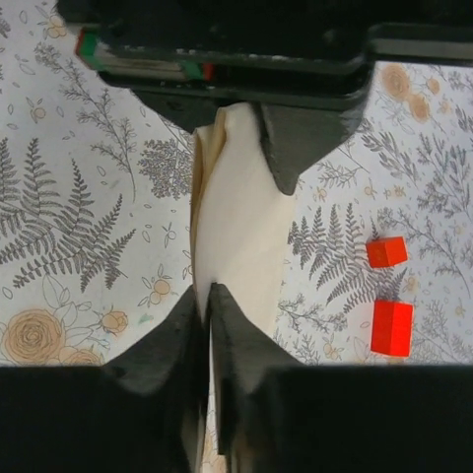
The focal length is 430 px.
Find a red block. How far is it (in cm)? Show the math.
Position in the image: (391, 312)
Endpoints: (372, 327), (411, 330)
Size in the image = √((411 - 372)² + (330 - 327)²) = 39 px
True size ≈ 3.5 cm
Distance from the camera = focal length · true size / size in the image = 430 · 3.5 / 39 = 38.6 cm
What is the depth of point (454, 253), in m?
0.47
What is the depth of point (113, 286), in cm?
31.9
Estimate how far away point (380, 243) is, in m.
0.40
